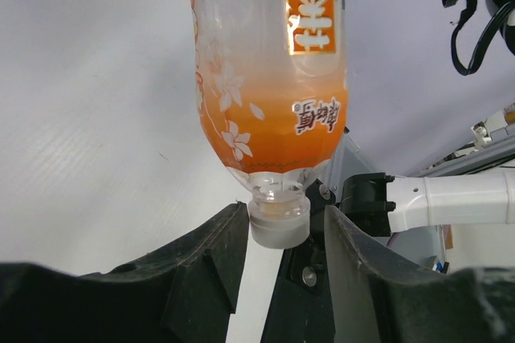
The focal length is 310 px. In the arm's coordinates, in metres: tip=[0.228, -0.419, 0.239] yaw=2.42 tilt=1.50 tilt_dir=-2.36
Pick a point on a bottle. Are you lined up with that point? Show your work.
Bottle: at (272, 71)
Where the gripper would land, going straight down: (284, 209)
Gap right in the picture ≈ -0.045 m
Gap up in the picture ≈ 0.024 m
Picture right, in the arm's axes = (cos(yaw), sin(yaw)) = (cos(2.42), sin(2.42)) = (-0.751, 0.661)
Picture up, in the arm's axes = (-sin(yaw), cos(yaw)) = (-0.661, -0.751)
Move = gap right · picture right + gap up · picture up = -0.045 · (-0.751, 0.661) + 0.024 · (-0.661, -0.751) = (0.018, -0.048) m
Target = tip + move = (0.228, -0.419) + (0.018, -0.048) = (0.246, -0.467) m
Distance to move = √(0.018² + (-0.048)²) = 0.051 m
Lined up (within 0.02 m)? 0.051 ≥ 0.02, so no
